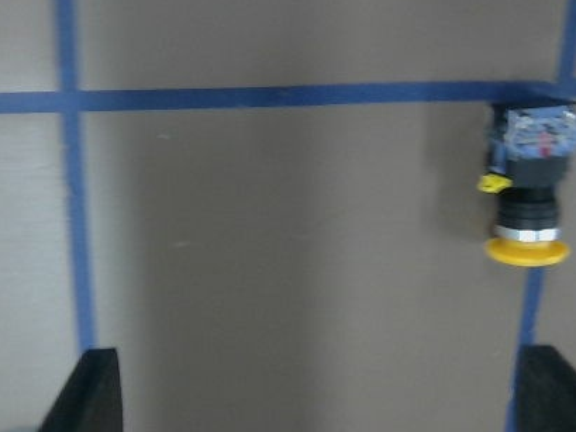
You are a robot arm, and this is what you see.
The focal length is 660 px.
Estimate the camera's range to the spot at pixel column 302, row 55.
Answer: About 31.0 cm.
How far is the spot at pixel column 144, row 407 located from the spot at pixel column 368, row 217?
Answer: Around 15.9 cm.
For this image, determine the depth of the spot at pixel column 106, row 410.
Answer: Around 13.2 cm.
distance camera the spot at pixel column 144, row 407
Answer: I'd estimate 35.9 cm.
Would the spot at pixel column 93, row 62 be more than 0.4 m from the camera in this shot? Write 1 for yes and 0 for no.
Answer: 0
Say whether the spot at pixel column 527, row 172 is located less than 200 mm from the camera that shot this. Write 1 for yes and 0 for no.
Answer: 0
